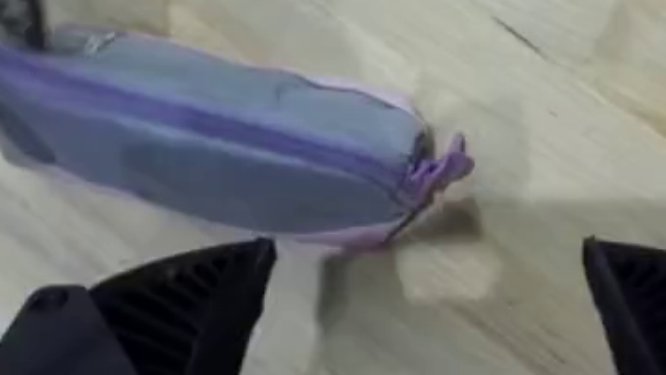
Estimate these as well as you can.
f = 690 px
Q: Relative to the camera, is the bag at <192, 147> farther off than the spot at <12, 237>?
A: No.
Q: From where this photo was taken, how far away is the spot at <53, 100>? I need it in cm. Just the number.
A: 29.1
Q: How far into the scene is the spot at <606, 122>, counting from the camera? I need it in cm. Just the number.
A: 33.9
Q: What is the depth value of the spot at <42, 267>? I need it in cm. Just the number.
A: 39.3
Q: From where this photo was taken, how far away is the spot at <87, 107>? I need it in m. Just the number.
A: 0.287
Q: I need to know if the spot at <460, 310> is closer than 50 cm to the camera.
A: Yes.
